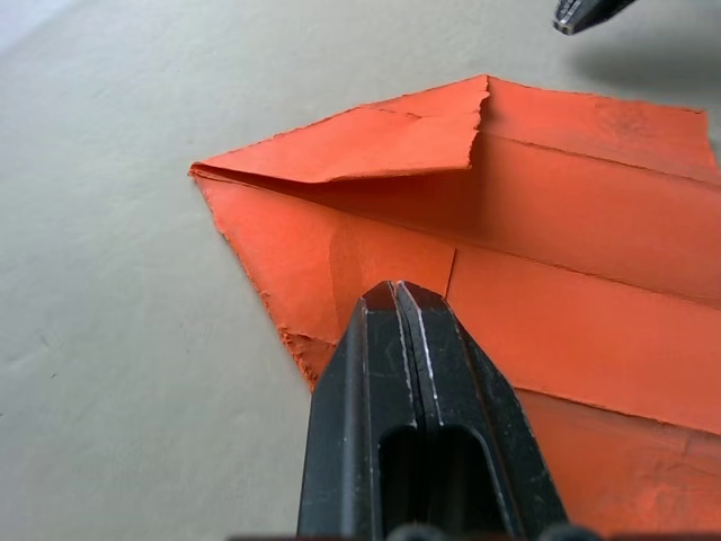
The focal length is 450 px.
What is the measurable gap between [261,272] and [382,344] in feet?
0.151

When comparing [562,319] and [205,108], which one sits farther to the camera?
[205,108]

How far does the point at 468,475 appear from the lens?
0.056m

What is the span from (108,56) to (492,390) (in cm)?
16.3

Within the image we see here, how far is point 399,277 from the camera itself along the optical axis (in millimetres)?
106

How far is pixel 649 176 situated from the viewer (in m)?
0.125

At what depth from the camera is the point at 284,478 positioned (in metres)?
0.084

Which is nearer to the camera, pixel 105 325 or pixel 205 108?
pixel 105 325

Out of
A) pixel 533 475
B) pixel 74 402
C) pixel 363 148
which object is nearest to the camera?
pixel 533 475

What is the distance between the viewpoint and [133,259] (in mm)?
111

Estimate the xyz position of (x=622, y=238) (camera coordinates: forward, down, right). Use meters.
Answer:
(0.113, -0.008, 0.067)

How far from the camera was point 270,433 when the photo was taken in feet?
0.293

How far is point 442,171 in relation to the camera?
4.58 inches

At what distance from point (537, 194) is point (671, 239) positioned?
0.116ft

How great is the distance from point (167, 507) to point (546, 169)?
0.121 meters

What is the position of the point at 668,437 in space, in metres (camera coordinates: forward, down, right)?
(0.087, 0.033, 0.061)

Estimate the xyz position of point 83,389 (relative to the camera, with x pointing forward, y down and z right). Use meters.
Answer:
(0.093, 0.025, -0.058)

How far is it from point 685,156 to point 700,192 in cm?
1.8

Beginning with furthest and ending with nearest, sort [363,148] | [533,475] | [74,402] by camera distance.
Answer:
[363,148], [74,402], [533,475]

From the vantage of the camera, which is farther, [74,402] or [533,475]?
[74,402]

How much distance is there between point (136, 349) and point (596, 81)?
16.8cm

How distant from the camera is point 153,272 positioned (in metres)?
0.109

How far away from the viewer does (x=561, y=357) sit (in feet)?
0.318
